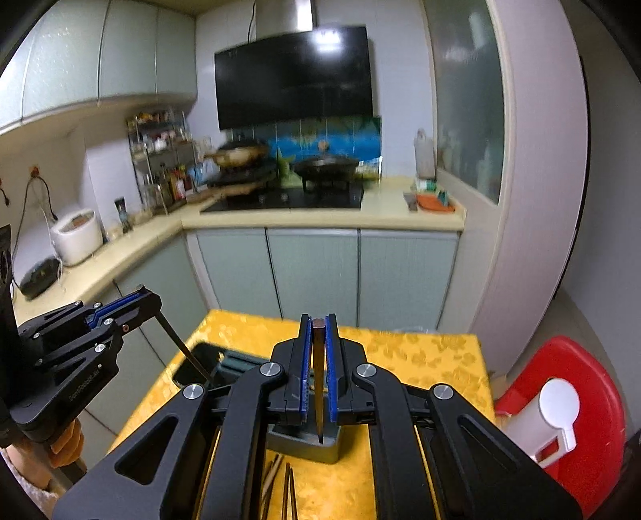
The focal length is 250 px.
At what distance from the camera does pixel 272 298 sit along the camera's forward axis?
1.136 metres

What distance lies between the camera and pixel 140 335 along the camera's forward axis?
2.556 ft

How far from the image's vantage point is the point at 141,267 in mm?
798

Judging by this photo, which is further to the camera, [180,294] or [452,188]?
[180,294]

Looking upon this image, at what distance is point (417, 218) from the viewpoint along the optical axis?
2.697ft

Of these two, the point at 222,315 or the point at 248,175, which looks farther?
the point at 248,175

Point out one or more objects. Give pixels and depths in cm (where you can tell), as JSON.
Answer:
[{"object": "red stool", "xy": [593, 400]}, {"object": "brown chopstick", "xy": [318, 384]}, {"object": "yellow table", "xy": [420, 352], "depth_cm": 45.1}, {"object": "white jug", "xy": [557, 412]}, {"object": "rice cooker", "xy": [76, 236]}]

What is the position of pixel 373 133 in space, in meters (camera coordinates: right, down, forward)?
(0.298, -0.698, 1.175)

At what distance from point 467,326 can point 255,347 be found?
26.24 inches

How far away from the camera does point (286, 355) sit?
87 millimetres

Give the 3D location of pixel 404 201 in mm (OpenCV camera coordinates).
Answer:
(372, -264, 995)

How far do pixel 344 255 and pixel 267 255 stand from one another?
322mm

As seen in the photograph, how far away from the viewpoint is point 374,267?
3.111 feet

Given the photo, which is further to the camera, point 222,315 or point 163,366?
point 163,366

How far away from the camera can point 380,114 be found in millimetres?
1115

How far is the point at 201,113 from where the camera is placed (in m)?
1.253

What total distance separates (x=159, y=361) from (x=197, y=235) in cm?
61.1

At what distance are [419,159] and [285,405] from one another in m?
1.307
